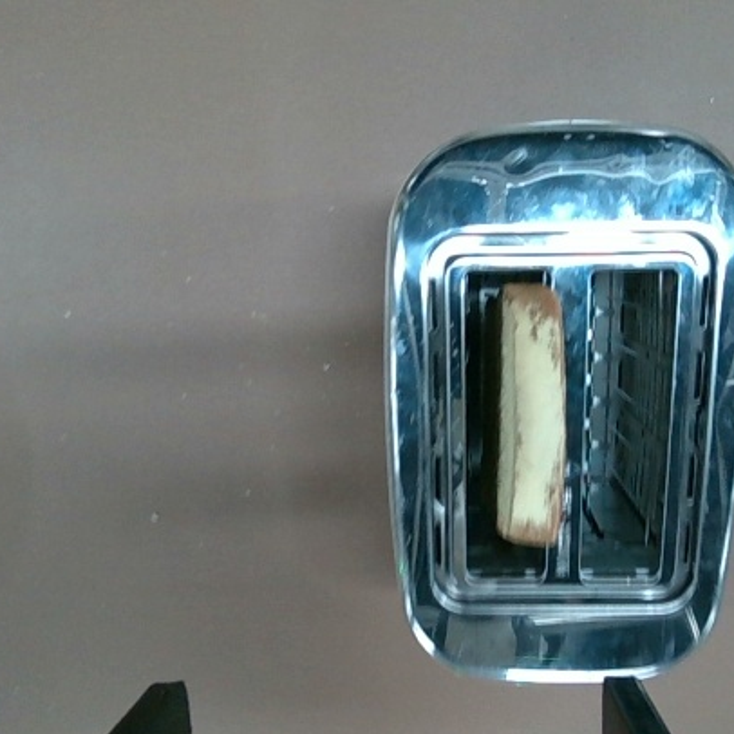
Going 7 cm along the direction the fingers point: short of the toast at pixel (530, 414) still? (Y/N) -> Y
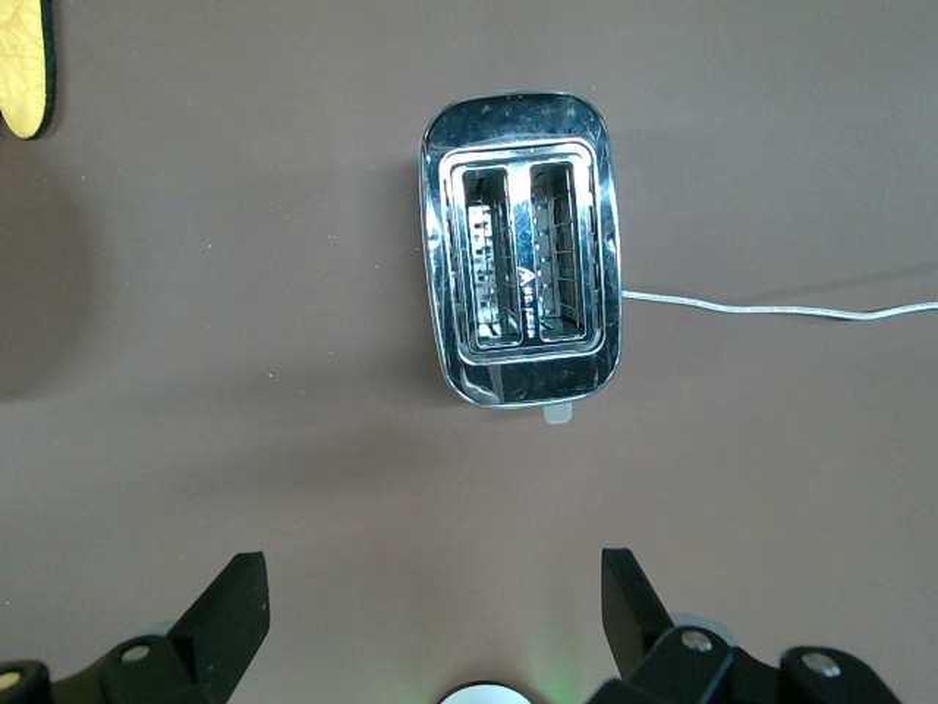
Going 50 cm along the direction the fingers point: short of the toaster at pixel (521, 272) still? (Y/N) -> N
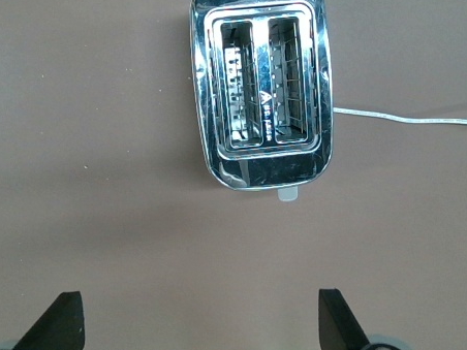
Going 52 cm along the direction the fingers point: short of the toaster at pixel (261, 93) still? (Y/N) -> N
